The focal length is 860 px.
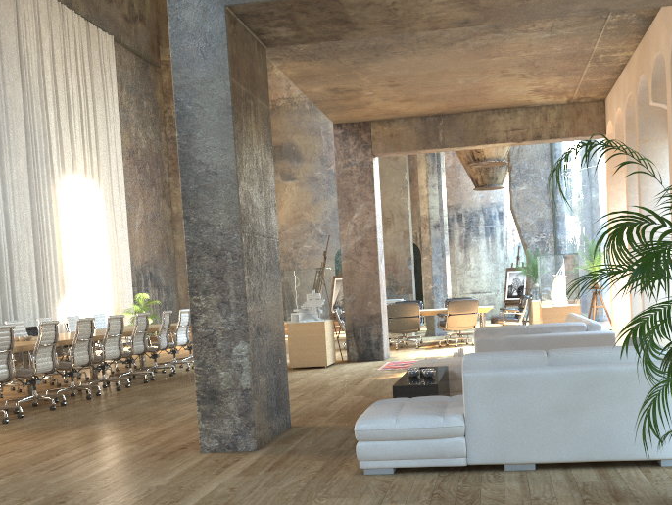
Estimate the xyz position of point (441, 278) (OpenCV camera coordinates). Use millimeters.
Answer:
(2451, 623, 20013)

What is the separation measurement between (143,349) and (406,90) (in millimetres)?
5346

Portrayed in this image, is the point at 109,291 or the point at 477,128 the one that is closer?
the point at 477,128

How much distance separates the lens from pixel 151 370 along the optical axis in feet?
45.7

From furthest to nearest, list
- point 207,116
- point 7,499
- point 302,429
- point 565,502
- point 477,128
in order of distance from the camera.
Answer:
point 477,128 → point 302,429 → point 207,116 → point 7,499 → point 565,502

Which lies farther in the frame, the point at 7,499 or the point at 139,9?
the point at 139,9

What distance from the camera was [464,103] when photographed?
43.2ft

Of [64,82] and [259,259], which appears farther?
[64,82]

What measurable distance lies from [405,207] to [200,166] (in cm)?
1468

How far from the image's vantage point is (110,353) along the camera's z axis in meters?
11.8

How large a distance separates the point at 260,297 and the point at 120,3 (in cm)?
2190

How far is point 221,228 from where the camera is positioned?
21.3 ft

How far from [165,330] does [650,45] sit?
26.8ft

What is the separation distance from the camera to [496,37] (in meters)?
9.82

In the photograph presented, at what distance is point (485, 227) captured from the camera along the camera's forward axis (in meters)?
27.1

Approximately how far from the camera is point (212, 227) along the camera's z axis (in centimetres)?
650

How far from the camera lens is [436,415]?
5.25 meters

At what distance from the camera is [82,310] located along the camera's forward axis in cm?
2186

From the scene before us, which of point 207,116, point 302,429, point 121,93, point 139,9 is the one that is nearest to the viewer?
point 207,116

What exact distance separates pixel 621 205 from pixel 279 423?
828 centimetres

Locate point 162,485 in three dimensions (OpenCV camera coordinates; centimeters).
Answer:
(-110, 147, 535)

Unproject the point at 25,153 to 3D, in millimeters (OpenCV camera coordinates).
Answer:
(-6946, -2172, 20015)

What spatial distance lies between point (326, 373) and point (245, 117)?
621 cm
